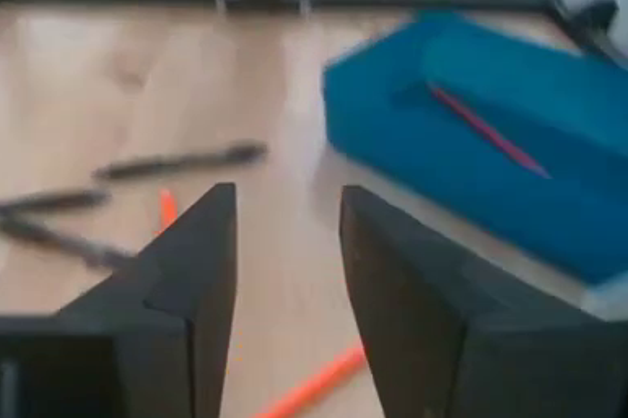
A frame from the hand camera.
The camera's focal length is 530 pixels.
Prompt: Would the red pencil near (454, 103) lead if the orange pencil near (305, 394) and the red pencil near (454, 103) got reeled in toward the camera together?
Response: No.

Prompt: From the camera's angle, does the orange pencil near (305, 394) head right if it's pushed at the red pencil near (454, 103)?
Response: Yes.

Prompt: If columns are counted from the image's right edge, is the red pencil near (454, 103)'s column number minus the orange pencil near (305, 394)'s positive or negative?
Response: Negative.

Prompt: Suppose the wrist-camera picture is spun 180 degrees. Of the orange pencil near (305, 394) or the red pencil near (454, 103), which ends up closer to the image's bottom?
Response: The red pencil.

